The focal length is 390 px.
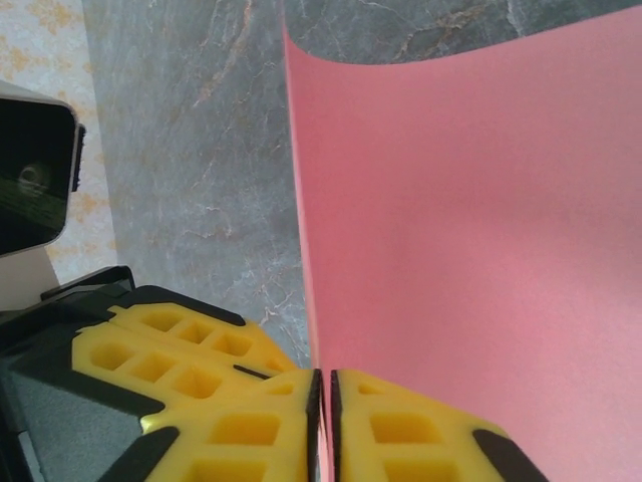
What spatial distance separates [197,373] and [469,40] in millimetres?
130

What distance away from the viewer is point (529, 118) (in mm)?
115

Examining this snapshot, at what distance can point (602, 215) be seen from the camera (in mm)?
104

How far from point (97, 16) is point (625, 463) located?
24.94 inches

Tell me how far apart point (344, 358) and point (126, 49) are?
40.9 centimetres

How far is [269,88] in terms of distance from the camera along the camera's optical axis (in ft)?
0.718

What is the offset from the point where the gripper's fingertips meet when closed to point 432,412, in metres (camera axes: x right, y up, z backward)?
(0.019, 0.004, 0.024)

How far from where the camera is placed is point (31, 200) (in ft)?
0.365

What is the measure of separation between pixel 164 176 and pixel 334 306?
0.266 meters

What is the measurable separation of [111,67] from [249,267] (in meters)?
0.368

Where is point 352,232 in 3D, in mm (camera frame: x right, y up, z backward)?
(12, 2, -175)

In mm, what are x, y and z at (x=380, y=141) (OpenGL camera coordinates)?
(22, 39, -158)

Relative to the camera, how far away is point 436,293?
146 millimetres

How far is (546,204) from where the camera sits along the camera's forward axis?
114 mm

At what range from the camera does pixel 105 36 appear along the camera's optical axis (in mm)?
475

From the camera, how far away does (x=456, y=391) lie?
145mm

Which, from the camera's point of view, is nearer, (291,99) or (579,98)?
(579,98)

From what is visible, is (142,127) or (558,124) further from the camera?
(142,127)

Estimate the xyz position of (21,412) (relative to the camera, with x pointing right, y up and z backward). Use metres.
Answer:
(-0.068, -0.039, -0.088)

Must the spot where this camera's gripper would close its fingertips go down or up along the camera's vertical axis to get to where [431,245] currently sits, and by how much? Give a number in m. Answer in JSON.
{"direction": "up", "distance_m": 0.032}

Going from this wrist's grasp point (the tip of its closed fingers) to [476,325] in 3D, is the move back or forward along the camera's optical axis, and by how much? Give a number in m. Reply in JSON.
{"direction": "forward", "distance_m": 0.042}

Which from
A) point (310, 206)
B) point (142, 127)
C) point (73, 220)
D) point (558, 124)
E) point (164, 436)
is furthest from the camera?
point (73, 220)

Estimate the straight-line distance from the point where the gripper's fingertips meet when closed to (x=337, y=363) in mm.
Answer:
102

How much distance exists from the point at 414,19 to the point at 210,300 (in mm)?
265

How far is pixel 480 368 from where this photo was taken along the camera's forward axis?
0.449 ft

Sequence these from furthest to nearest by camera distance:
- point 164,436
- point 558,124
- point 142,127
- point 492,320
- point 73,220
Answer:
point 73,220
point 142,127
point 492,320
point 558,124
point 164,436

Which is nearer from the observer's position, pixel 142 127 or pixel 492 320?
pixel 492 320
